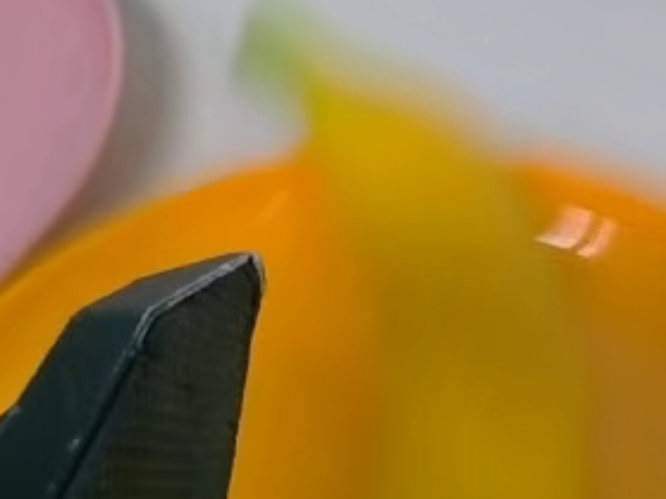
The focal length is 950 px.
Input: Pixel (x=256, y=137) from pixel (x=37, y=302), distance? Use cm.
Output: 8
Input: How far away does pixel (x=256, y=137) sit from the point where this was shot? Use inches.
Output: 10
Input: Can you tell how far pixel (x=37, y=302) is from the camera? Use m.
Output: 0.20
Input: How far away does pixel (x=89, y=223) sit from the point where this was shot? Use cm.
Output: 23
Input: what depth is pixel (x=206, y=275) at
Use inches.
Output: 4
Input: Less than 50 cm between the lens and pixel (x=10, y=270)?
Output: yes
